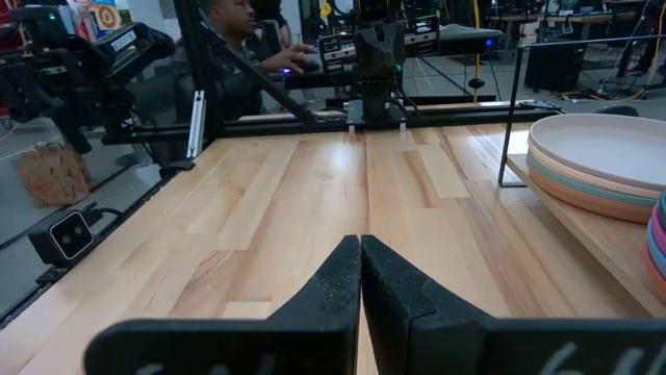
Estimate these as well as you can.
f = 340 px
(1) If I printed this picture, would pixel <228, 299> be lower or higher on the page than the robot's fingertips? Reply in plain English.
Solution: Pixel <228, 299> is lower in the picture.
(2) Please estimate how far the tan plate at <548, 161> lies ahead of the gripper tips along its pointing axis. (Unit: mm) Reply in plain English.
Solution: Along where the gripper points, the separation between its tips and the tan plate at <548, 161> is 226 millimetres.
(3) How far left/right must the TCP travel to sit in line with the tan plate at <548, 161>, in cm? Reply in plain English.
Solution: Compared with the fingertips, the tan plate at <548, 161> sits off to the side by 20.5 centimetres right.
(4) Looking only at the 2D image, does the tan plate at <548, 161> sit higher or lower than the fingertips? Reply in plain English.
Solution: In the 2D image, the tan plate at <548, 161> appears higher than the fingertips.
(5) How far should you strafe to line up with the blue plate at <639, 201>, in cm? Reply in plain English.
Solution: Lining my fingers up with the blue plate at <639, 201> takes a sideways move of 24.1 centimetres right.
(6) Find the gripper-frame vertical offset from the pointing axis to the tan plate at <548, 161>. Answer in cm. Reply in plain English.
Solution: In the tool frame, the vertical correction needed to align with the tan plate at <548, 161> is 3.6 centimetres down.
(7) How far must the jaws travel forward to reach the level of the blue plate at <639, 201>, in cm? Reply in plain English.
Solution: The remaining forward travel before the fingers are even with the blue plate at <639, 201> is 15.7 centimetres.
